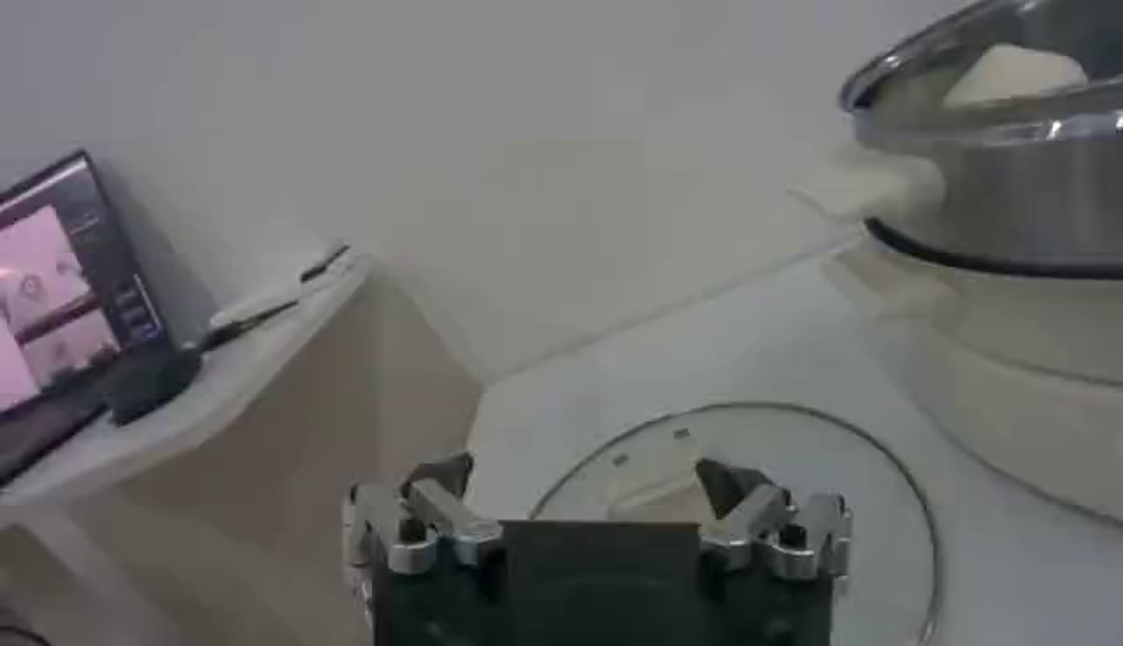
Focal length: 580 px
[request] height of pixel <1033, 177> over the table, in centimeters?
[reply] Approx. 19.0 cm
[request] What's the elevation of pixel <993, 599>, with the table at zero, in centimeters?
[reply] Approx. 0.0 cm
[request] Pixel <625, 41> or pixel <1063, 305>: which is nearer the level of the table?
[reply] Pixel <1063, 305>
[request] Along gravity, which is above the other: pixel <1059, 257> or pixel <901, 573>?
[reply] Pixel <1059, 257>
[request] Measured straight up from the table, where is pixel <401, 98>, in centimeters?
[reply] Approx. 34.5 cm
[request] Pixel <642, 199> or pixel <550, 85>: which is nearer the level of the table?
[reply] Pixel <642, 199>
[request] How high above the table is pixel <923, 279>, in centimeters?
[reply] Approx. 13.5 cm
